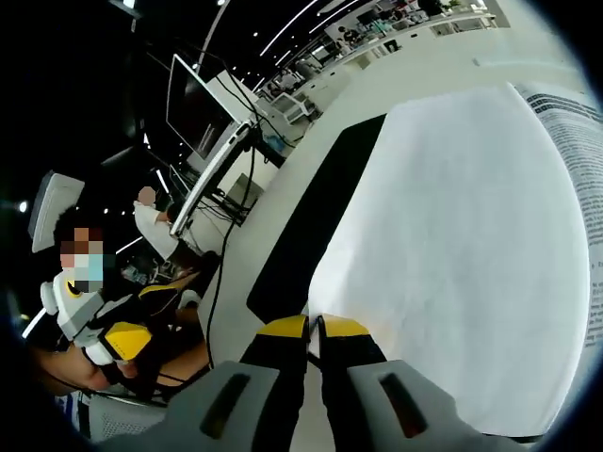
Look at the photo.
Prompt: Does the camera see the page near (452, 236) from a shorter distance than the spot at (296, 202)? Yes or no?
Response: Yes.

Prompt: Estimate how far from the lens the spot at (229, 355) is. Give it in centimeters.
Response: Approximately 19.0 centimeters.

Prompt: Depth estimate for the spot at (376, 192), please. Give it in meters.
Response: Approximately 0.171 meters.

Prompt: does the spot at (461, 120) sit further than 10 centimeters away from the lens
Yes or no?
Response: Yes.

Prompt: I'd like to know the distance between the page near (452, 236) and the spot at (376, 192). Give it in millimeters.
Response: Approximately 86 millimeters.

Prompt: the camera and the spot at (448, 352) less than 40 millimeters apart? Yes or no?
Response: No.

